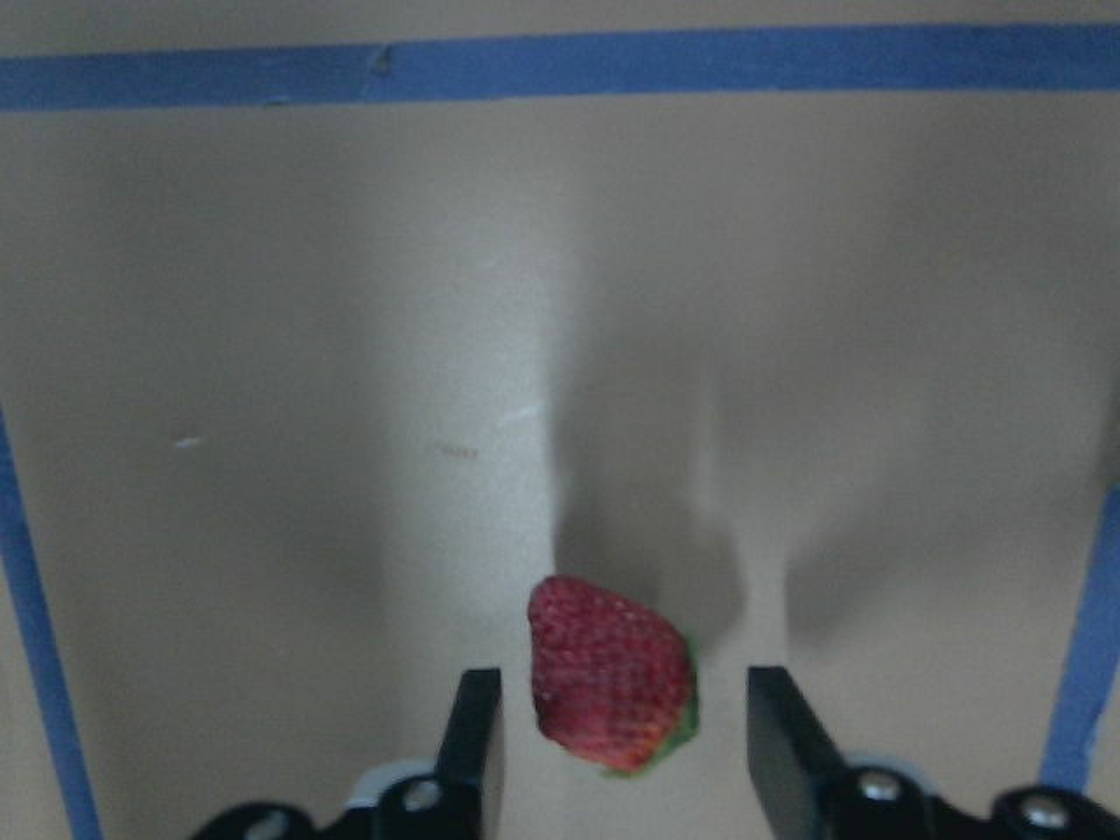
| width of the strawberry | 31mm |
